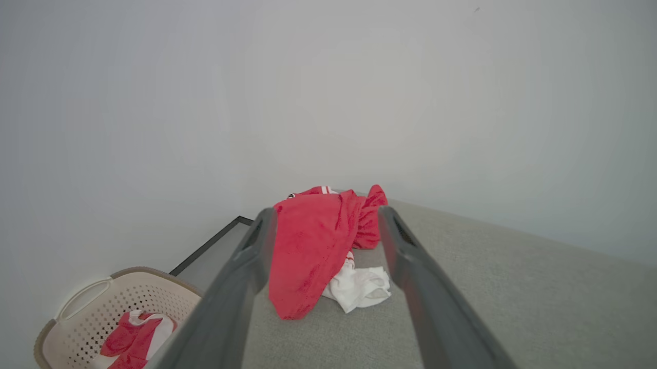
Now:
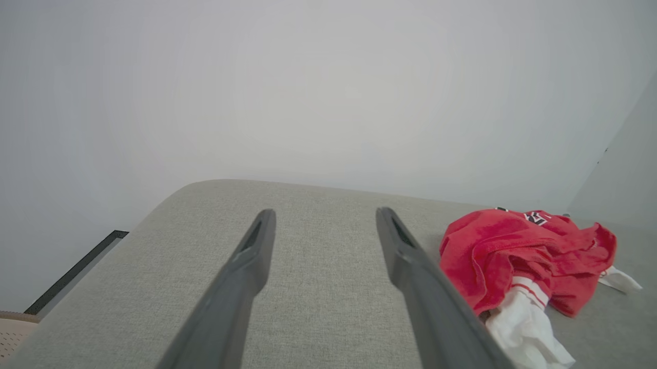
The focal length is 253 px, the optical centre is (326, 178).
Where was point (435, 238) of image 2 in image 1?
[599, 307]
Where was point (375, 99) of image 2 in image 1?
[522, 124]
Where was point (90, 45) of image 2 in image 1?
[248, 61]
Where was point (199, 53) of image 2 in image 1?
[339, 69]
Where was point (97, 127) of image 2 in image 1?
[243, 129]
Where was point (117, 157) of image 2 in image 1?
[254, 155]
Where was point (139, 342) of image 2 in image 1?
[293, 345]
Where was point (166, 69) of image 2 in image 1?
[307, 83]
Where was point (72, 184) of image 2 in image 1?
[217, 173]
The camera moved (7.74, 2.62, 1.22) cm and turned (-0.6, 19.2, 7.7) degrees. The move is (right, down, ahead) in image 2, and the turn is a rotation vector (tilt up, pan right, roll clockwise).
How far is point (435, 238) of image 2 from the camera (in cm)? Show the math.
In image 1: (599, 307)
Lens distortion: too large to triangulate
Depth ~ 36.4 cm
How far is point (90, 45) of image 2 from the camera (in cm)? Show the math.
In image 1: (248, 61)
Lens distortion: too large to triangulate
Depth ~ 52.8 cm
